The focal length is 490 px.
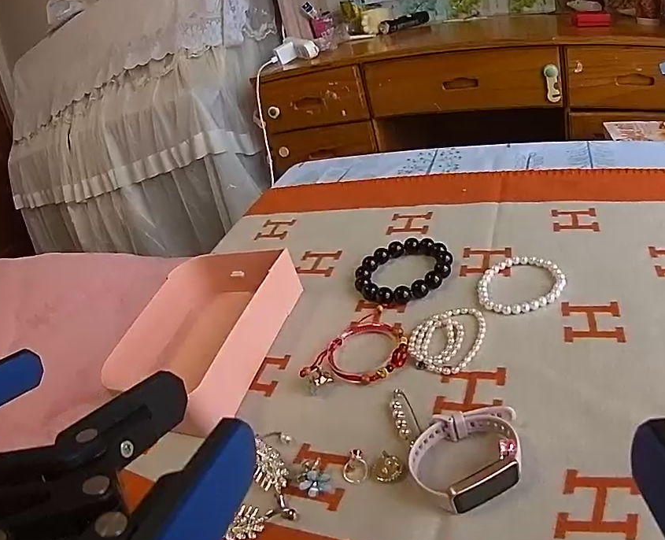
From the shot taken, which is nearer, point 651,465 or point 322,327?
point 651,465

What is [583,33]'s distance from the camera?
900mm

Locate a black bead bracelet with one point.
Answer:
(404, 269)

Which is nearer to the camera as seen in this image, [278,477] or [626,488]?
[626,488]

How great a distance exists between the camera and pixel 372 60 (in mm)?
1122

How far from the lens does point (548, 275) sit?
1.232ft

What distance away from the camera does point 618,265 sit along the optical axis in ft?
1.16

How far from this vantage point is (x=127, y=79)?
1.46 meters

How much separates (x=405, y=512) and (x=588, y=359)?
0.529 feet

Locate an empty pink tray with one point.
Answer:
(223, 327)

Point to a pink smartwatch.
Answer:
(471, 464)

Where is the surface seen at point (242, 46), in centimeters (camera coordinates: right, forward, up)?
(-30.8, 137.4, 68.6)

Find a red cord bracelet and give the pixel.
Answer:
(364, 354)

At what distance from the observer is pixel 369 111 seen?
121.1 cm

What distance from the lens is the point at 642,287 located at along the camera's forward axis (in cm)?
32.6

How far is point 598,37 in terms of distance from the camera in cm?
85.0

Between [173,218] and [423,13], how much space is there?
3.554ft

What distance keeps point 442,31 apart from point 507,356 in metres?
1.17

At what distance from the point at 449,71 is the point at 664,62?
507 millimetres

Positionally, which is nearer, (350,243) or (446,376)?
(446,376)

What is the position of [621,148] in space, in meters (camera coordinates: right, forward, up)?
(0.365, 0.527, 0.164)
